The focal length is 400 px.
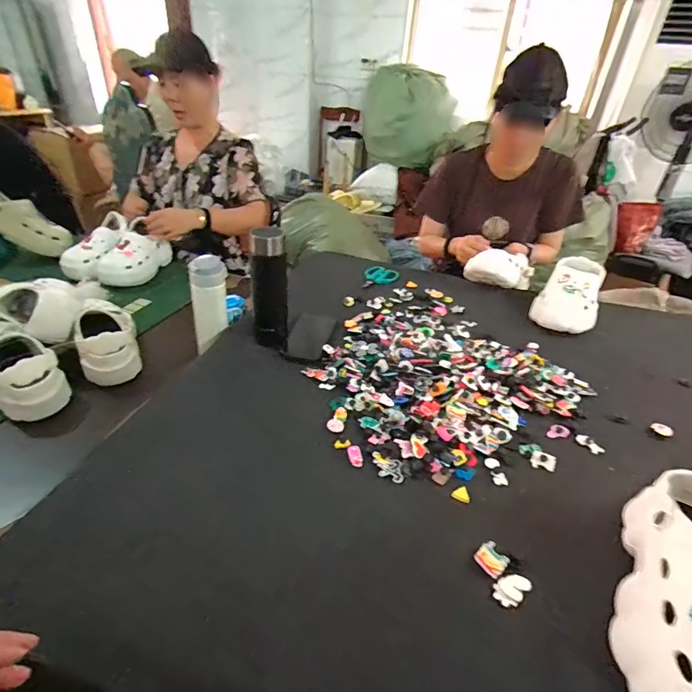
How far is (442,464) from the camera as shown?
0.536m

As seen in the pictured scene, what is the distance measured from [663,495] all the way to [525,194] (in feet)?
2.981

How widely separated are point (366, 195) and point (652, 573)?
2.583 meters

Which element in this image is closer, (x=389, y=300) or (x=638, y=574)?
(x=638, y=574)

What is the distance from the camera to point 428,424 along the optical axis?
1.868 ft

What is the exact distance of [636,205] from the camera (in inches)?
78.16

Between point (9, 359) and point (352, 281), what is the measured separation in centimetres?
104.0

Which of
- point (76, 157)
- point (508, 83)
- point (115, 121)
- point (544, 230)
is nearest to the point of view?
point (508, 83)

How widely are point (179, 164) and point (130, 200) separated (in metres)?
0.195

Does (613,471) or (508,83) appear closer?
(613,471)

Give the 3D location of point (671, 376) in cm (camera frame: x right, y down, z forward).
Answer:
(61.5, 5.8, 75.4)

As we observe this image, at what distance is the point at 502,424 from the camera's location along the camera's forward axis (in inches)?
23.62

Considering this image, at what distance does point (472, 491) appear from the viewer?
50.6 cm

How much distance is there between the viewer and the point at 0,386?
617 millimetres

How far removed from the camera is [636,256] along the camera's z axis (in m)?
2.063

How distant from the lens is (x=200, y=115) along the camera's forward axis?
126.8cm

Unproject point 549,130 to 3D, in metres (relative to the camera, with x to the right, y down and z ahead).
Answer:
(1.189, -1.259, 2.337)

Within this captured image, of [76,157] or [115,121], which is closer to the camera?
[115,121]

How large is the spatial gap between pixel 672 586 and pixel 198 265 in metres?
0.761

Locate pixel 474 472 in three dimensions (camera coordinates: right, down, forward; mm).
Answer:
(170, 168, 530)

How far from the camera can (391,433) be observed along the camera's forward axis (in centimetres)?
56.9

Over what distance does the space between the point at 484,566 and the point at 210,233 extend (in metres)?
1.116

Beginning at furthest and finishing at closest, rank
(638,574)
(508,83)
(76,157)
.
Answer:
(76,157), (508,83), (638,574)
